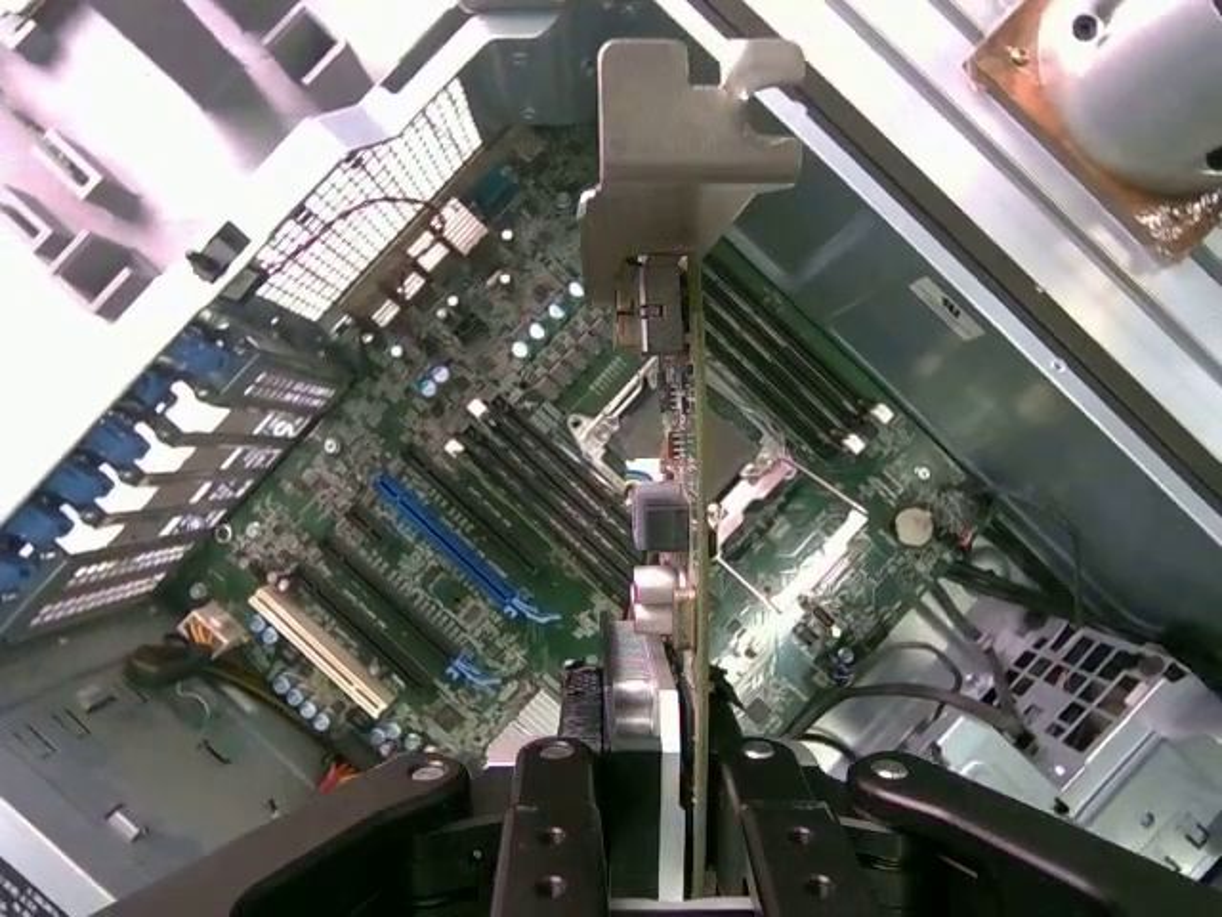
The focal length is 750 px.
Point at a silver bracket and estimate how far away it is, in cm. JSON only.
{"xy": [684, 161], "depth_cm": 9.7}
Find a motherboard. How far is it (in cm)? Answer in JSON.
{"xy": [413, 577], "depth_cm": 37.9}
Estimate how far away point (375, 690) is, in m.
0.368
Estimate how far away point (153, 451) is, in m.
0.270
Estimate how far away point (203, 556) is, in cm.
37.9
